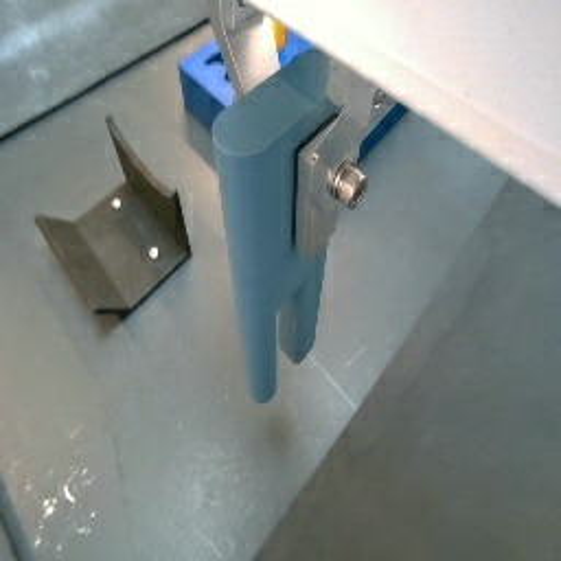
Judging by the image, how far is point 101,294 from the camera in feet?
1.068

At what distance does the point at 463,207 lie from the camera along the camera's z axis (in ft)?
1.347

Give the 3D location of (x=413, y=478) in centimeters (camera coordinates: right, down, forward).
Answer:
(9.1, 9.8, 22.2)

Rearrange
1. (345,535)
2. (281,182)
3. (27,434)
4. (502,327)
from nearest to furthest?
(281,182), (345,535), (502,327), (27,434)

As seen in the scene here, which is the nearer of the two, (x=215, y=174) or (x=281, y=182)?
(x=281, y=182)

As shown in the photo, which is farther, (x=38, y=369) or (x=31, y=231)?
(x=31, y=231)

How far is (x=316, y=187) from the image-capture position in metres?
0.113

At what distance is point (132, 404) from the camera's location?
1.005 ft

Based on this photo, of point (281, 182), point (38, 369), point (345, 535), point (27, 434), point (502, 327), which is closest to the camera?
point (281, 182)

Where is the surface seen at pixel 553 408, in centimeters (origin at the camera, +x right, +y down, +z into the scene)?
(16.6, 5.7, 20.1)

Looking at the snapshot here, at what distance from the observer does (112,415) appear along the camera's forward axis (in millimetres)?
302

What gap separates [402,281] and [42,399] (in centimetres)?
36.0

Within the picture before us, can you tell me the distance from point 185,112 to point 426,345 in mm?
383

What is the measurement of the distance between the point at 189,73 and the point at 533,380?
0.429 meters

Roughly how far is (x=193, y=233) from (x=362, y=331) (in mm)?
202

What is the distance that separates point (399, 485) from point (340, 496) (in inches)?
1.72

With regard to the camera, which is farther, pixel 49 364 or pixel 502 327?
pixel 49 364

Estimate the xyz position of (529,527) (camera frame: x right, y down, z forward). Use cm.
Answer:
(12.7, 9.2, 16.8)

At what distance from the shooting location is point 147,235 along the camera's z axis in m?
0.377

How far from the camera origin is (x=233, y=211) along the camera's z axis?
0.114 meters

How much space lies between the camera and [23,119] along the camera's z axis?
0.456m

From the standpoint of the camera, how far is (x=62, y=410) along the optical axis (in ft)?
0.993

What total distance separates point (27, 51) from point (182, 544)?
50.3cm
